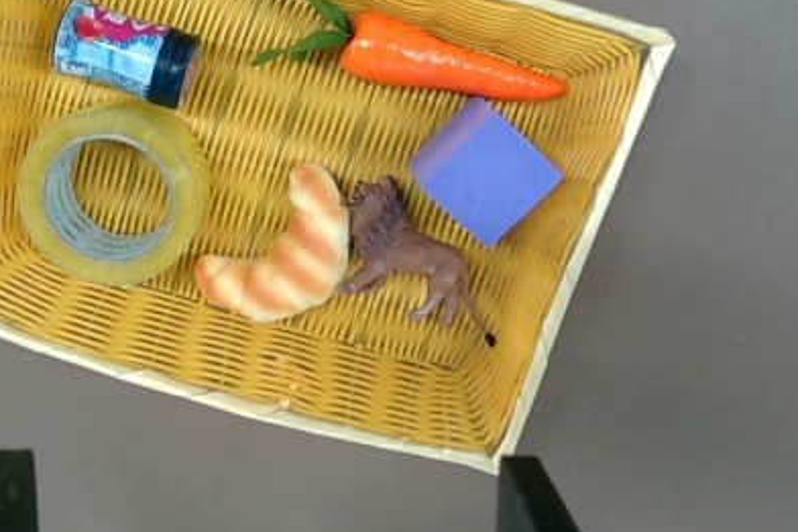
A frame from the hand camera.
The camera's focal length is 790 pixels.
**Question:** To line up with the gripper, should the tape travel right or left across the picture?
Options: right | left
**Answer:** right

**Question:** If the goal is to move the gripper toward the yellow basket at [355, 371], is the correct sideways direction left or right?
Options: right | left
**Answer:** right

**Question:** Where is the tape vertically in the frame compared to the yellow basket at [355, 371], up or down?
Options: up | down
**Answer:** up

